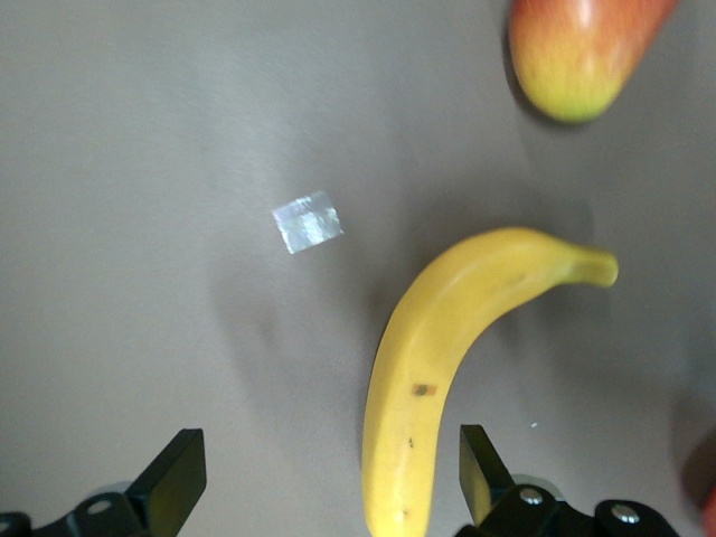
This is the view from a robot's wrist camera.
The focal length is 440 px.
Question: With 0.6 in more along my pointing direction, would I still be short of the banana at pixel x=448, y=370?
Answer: yes

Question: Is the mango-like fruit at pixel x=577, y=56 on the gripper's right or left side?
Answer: right

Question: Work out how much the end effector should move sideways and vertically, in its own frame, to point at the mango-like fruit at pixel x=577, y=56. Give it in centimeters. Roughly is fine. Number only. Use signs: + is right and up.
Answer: 10, 15

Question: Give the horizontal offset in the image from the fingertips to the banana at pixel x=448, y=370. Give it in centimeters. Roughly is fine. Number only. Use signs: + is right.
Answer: 5

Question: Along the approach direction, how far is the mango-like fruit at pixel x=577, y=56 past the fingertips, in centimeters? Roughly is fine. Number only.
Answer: 2

